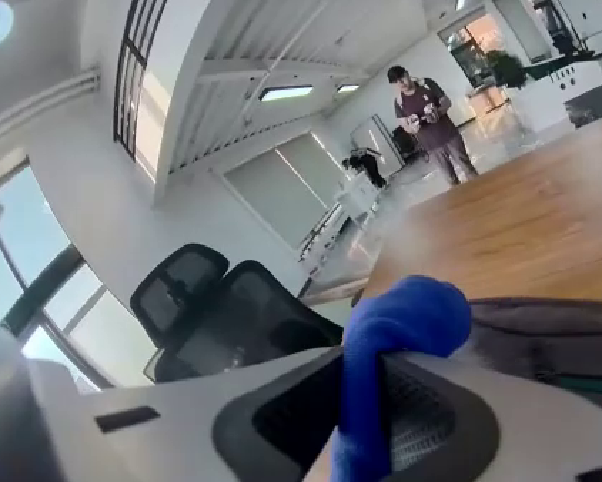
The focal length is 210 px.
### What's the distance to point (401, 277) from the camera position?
44.8 centimeters

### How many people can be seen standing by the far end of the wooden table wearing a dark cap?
There is one person in a dark cap.

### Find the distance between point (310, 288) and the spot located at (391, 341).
363.6 centimeters

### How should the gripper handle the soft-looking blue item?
Close the jaws gently around a thick part of it and lift slowly so it doesn't slip out.

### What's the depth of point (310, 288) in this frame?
364.7 centimeters

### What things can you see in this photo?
I can see a blue item at the gripper, a wooden table, a black mesh office chair, people in the background, windows and ceiling lights.

